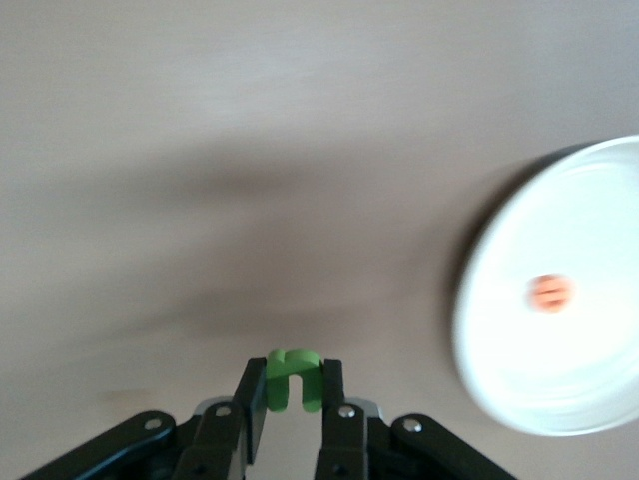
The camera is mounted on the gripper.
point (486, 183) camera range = 23.3cm.
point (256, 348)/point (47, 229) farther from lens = Point (256, 348).
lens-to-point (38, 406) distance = 22.8cm.
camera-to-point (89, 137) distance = 19.6cm.
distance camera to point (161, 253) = 21.6cm.
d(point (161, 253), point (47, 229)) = 5.9cm.
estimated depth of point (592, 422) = 26.8cm.
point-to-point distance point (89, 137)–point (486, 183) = 22.3cm.
